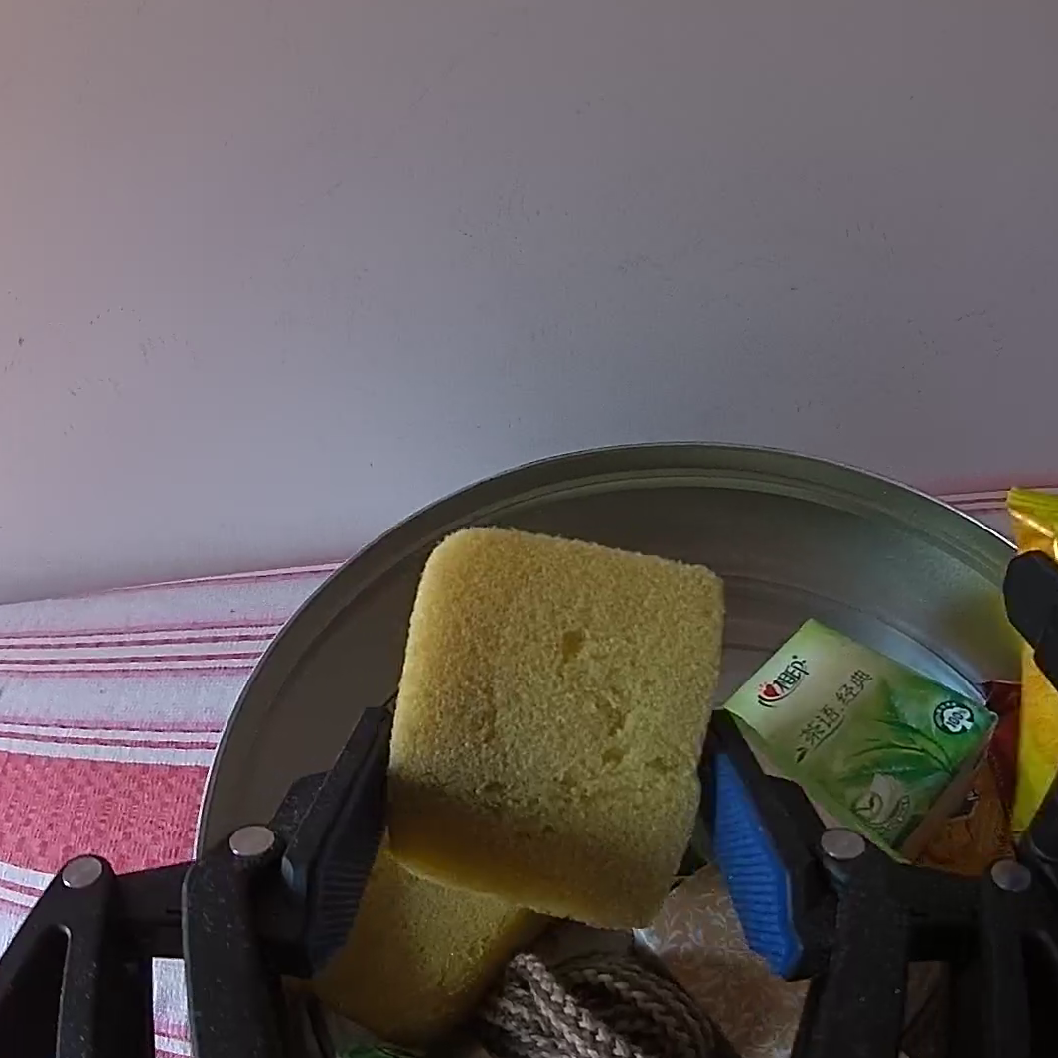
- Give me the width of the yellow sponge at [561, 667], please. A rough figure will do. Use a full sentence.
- The yellow sponge at [561, 667] is approximately 5 centimeters in width.
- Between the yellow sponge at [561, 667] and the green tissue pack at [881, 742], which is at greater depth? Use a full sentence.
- When the yellow sponge at [561, 667] and the green tissue pack at [881, 742] are compared by camera distance, the farther is the green tissue pack.
